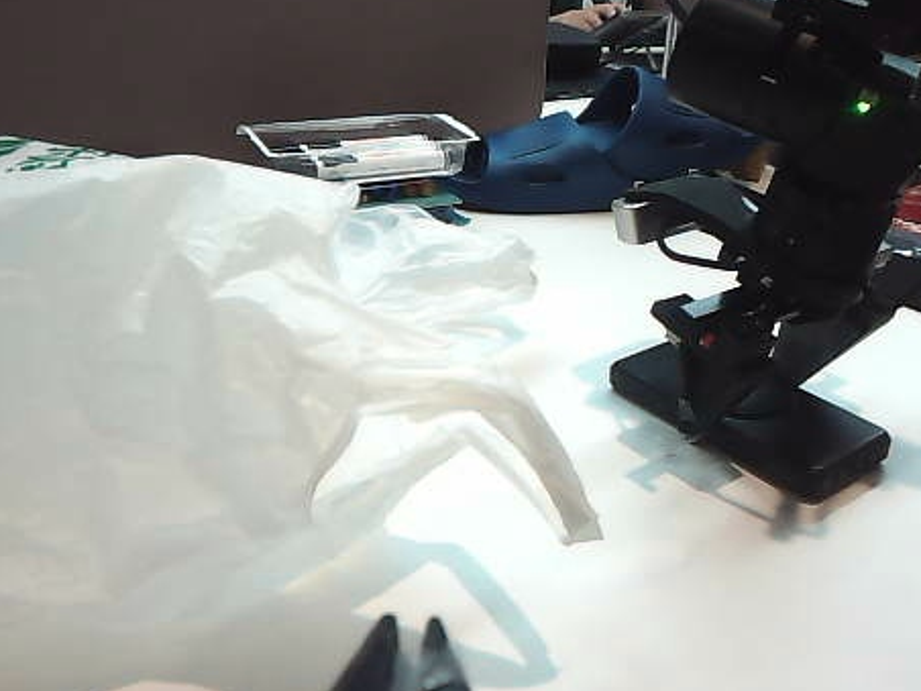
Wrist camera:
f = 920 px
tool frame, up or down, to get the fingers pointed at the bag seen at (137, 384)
down

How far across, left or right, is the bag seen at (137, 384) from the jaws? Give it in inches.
left: 4 inches

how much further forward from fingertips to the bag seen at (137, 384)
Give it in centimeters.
19 centimeters

